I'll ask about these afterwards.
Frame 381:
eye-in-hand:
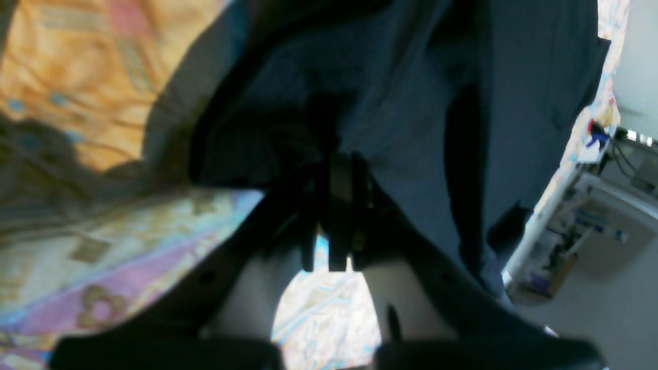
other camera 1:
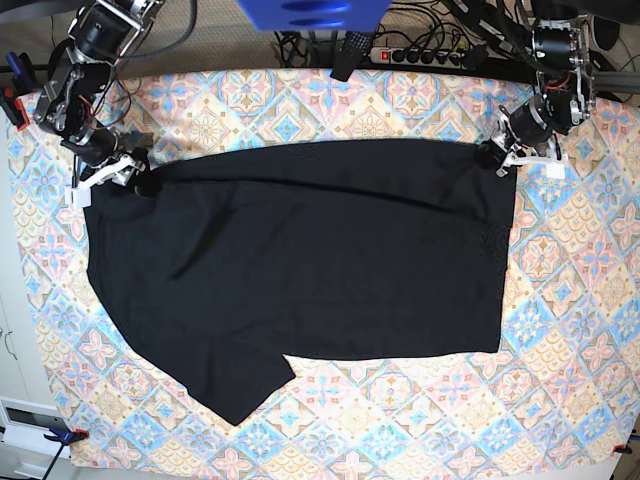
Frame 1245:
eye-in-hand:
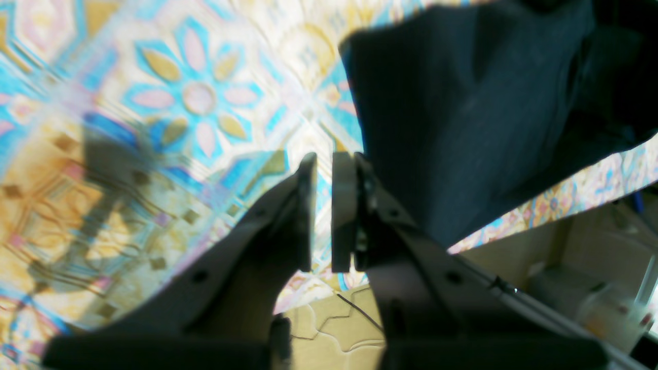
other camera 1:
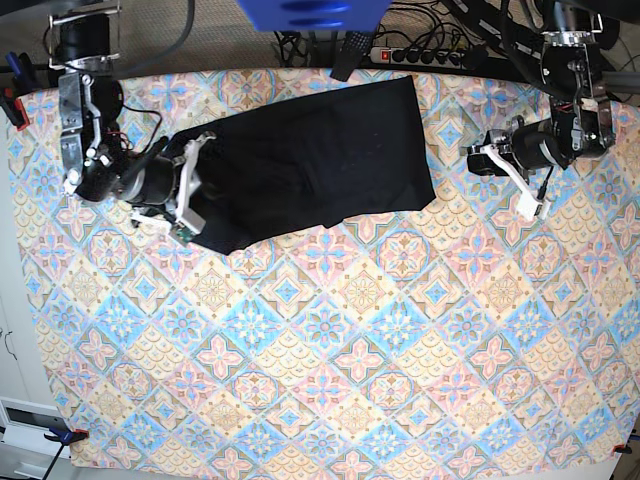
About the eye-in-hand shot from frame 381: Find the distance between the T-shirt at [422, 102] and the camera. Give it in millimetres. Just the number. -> 150
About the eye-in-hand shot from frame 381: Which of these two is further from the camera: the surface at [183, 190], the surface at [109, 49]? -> surface at [183, 190]
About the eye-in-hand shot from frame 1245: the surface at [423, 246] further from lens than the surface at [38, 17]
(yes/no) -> no
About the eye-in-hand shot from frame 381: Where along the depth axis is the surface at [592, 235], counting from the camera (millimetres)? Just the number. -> 1454
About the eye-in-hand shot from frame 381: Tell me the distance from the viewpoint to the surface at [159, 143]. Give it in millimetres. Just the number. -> 82
